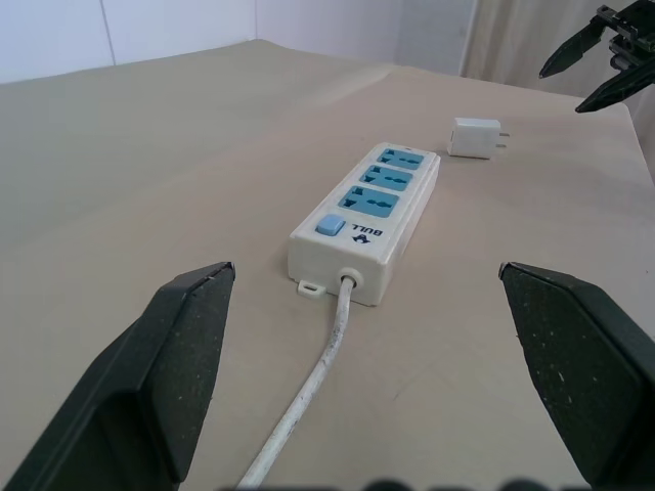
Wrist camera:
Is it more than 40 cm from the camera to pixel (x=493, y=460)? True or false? false
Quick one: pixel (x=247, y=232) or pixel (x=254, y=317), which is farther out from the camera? Pixel (x=247, y=232) is more distant.
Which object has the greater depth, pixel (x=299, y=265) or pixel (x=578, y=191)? Pixel (x=578, y=191) is deeper.
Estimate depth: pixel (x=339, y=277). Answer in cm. 21.8 cm.
